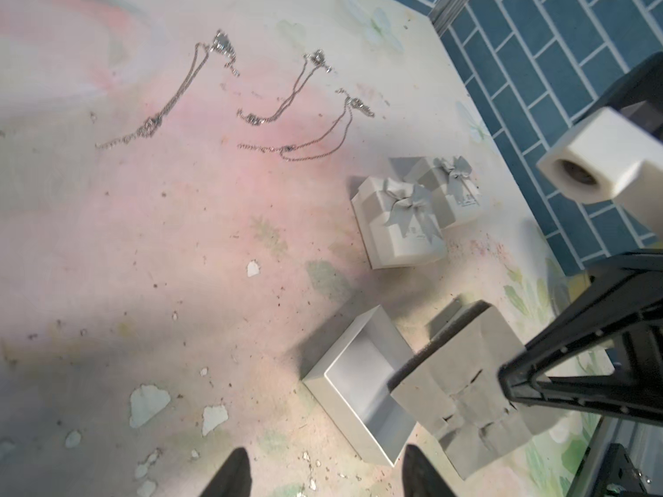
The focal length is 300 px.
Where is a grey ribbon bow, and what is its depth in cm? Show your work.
Pixel: (456, 168)
Edges: (454, 157), (464, 202)
Size in pixels = √((464 − 454)² + (202 − 157)²) = 46 px
Actual size ≈ 5.2 cm
Distance from the camera = focal length × actual size / size in pixels = 300 × 5.2 / 46 = 33.9 cm
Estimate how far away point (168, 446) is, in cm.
15.1
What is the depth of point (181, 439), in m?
0.155
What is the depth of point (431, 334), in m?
0.280
